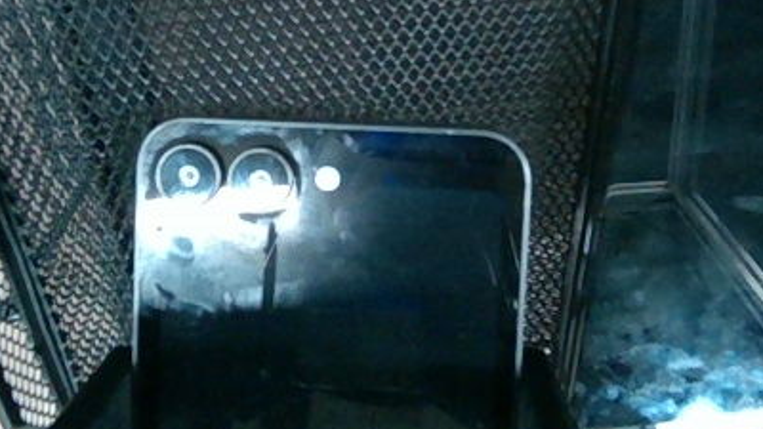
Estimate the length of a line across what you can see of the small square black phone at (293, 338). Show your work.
Physical span: about 7.4 cm
Opposite edges: (133, 335), (520, 344)
Span in pixels = sqrt((520 - 133)^2 + (344 - 335)^2) = 387 px
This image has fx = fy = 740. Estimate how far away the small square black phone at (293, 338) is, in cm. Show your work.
Distance = focal length * physical span / span in pixels = 740 * 7.4 / 387 = 14.1 cm
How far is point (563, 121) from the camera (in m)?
0.179
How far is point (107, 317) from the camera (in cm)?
21.0
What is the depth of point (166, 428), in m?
0.143
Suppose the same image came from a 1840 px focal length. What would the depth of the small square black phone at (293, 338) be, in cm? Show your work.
Distance = focal length * physical span / span in pixels = 1840 * 7.4 / 387 = 35.2 cm
